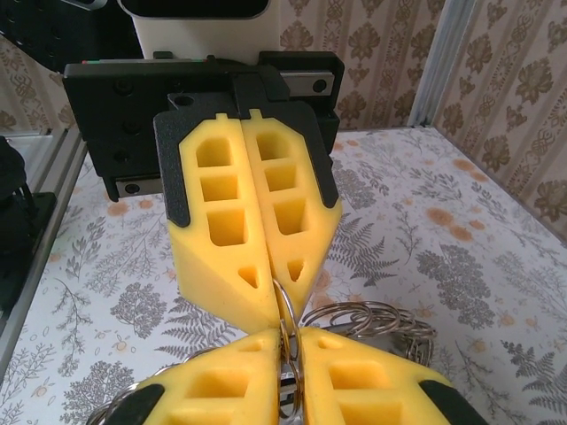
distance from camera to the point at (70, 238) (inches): 17.9
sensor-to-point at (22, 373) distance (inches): 12.7
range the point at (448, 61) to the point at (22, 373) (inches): 34.0
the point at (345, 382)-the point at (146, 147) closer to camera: point at (345, 382)
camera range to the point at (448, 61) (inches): 28.8
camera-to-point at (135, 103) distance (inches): 4.6
